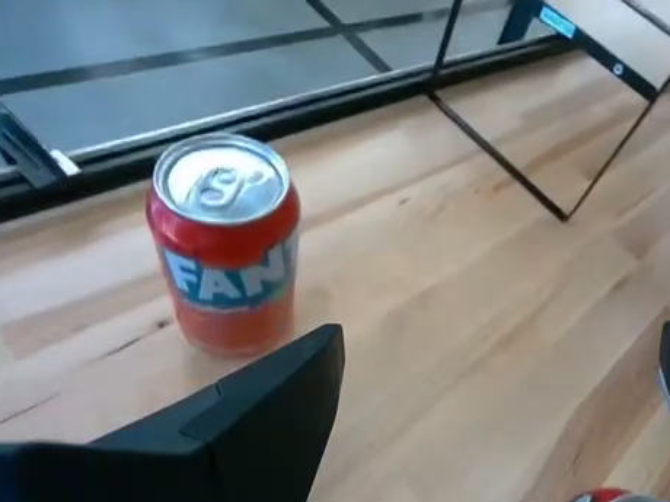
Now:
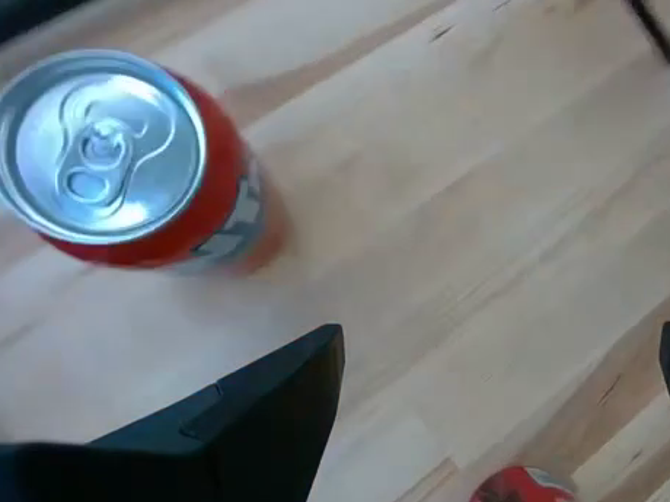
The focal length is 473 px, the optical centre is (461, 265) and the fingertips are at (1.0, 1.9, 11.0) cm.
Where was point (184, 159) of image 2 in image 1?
[273, 189]
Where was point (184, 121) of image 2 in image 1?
[276, 173]
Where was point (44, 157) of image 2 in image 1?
[187, 178]
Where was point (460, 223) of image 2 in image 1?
[429, 321]
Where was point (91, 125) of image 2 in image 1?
[223, 167]
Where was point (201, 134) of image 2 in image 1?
[286, 180]
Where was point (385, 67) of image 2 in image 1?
[365, 219]
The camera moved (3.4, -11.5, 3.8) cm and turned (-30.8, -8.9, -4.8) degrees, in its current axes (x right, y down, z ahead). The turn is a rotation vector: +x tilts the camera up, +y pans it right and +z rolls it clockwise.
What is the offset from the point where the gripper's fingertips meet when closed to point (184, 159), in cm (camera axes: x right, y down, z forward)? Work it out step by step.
Match in image 1: (273, 189)
Lens distortion: small
Without the rotation = (273, 189) rotated by (30.8, 8.9, 4.8) degrees = (335, -135)
Parallax in y = -135 − 159 = -294 px
Pixels from centre = -135 − 265 = -400 px
Depth = (focal length × move down − pixels from centre × move ahead) ÷ parallax = (473 × (-11.5) − (-400) × 3.8) ÷ (-294) = (-5439.5 − (-1520)) ÷ (-294) = -3919.5 ÷ (-294) = 13.3 cm
Right of the camera = (x − centre x) × depth ÷ focal length = (184 − 461) × 13.3 ÷ 473 = -7.8 cm
Down from the camera = (y − centre y) × depth ÷ focal length = (159 − 265) × 13.3 ÷ 473 = -3.0 cm
From the fingertips = (right, down, depth) − fingertips = (-7.8, -3.0, 13.3) − (1.0, 1.9, 11.0) = (-8.8, -4.9, 2.3) cm
If I closed now, would that point be between the fingertips? no
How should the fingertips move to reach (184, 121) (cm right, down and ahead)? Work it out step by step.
Match in image 1: (276, 173)
Lens distortion: small
Without the rotation = (276, 173) rotated by (30.8, 8.9, 4.8) degrees = (337, -161)
Parallax in y = -161 − 121 = -282 px
Pixels from centre = -161 − 265 = -426 px
Depth = (focal length × move down − pixels from centre × move ahead) ÷ parallax = (473 × (-11.5) − (-426) × 3.8) ÷ (-282) = (-5439.5 − (-1618.8)) ÷ (-282) = -3820.7 ÷ (-282) = 13.5 cm
Right of the camera = (x − centre x) × depth ÷ focal length = (184 − 461) × 13.5 ÷ 473 = -7.9 cm
Down from the camera = (y − centre y) × depth ÷ focal length = (121 − 265) × 13.5 ÷ 473 = -4.1 cm
From the fingertips = (right, down, depth) − fingertips = (-7.9, -4.1, 13.5) − (1.0, 1.9, 11.0) = (-8.9, -6.0, 2.5) cm
If I closed now, would that point be between the fingertips? no
